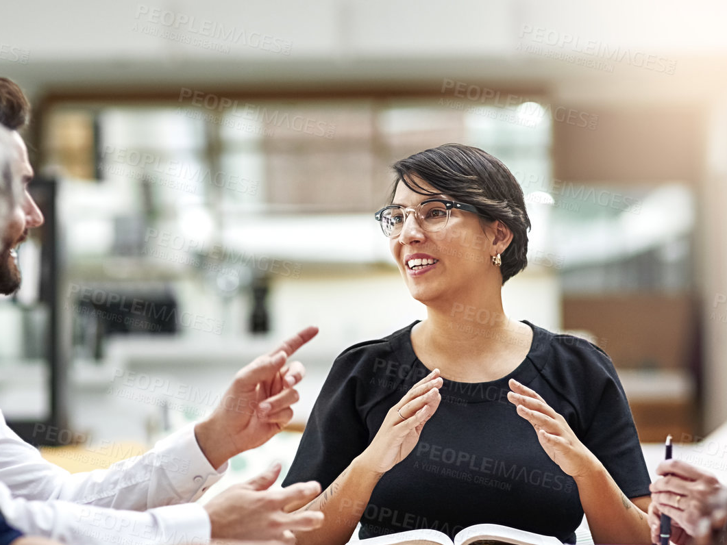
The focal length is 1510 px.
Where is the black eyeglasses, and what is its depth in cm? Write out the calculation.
Position in the image: (423, 213)
Endpoints: (379, 222), (476, 207)
Apparent size = sqrt((476 - 379)^2 + (222 - 207)^2) = 98 px
Physical size: about 14.5 cm
Depth = focal length * physical size / apparent size = 1510 * 14.5 / 98 = 223.4 cm
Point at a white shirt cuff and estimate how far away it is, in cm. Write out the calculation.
Position in the image: (187, 463)
Endpoints: (167, 437), (206, 489)
Apparent size = sqrt((206 - 167)^2 + (489 - 437)^2) = 65 px
Physical size: about 8.2 cm
Depth = focal length * physical size / apparent size = 1510 * 8.2 / 65 = 190.5 cm
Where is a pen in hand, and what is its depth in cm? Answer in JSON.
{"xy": [664, 516], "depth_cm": 184.4}
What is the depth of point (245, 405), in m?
1.918
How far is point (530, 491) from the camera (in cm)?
214.2
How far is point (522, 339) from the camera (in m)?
2.290
